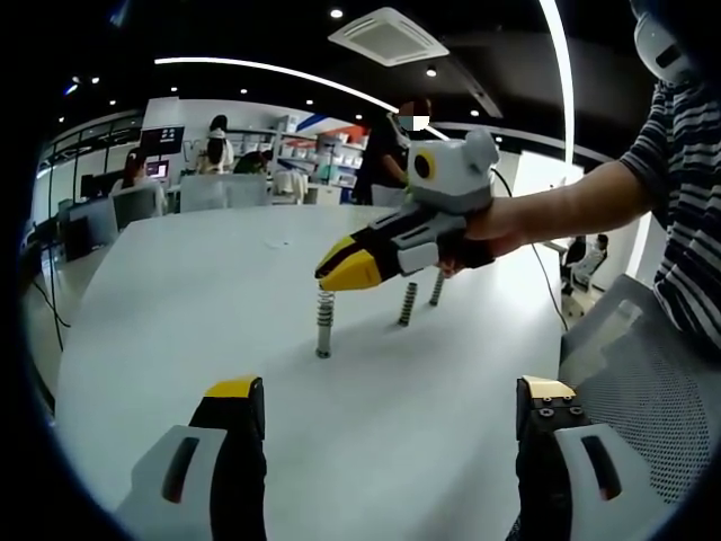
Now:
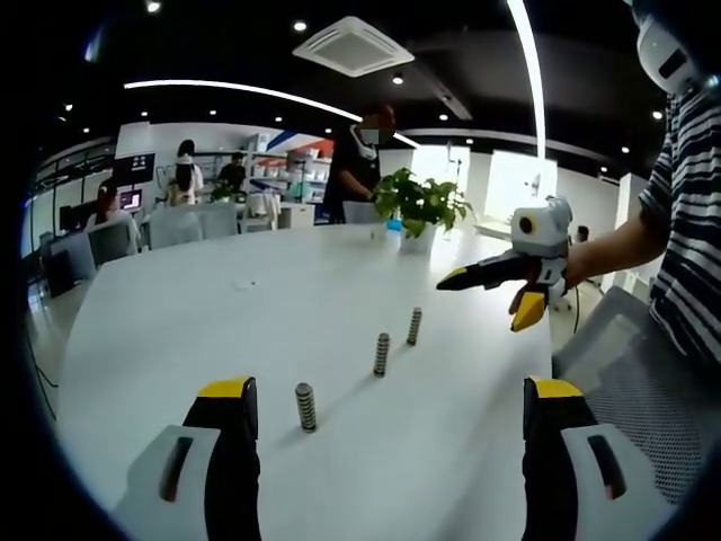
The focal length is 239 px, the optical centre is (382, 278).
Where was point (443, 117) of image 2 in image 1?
[474, 113]
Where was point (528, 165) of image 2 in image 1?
[556, 168]
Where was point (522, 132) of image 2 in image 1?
[551, 135]
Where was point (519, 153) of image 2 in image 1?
[547, 156]
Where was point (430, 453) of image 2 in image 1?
[445, 395]
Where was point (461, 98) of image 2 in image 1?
[493, 96]
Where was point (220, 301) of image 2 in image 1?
[251, 256]
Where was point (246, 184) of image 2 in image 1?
[273, 163]
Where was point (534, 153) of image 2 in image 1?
[562, 158]
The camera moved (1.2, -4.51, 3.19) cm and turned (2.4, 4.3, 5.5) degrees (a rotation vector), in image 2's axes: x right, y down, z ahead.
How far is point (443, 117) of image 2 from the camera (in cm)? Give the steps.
In image 1: (474, 113)
Lens distortion: too large to triangulate
Depth ≈ 335.9 cm
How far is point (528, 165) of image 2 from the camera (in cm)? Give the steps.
In image 1: (556, 168)
Lens distortion: too large to triangulate
Depth ≈ 314.2 cm
